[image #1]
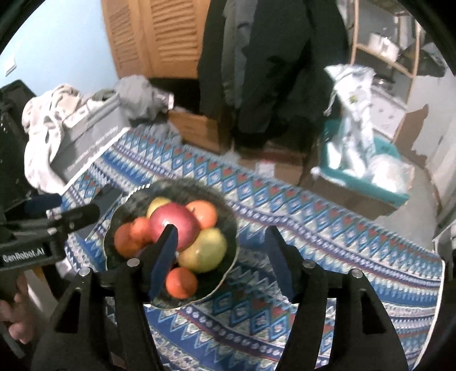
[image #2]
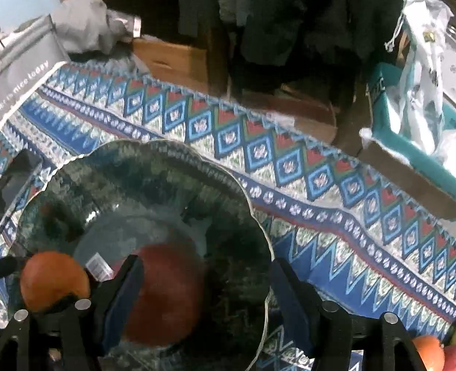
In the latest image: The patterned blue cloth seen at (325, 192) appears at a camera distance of 20.9cm.
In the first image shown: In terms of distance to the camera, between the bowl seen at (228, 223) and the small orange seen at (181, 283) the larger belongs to the bowl.
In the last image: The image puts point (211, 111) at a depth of 25.7cm.
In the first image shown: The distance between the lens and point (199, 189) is 35.5cm.
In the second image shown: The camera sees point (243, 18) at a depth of 36.9cm.
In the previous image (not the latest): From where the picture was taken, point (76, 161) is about 42.7cm away.
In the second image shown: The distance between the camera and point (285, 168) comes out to 23.1cm.
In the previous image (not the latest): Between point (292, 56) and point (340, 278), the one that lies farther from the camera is point (292, 56).
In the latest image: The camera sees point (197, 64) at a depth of 64.8cm.
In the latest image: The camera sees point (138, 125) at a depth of 26.4cm.
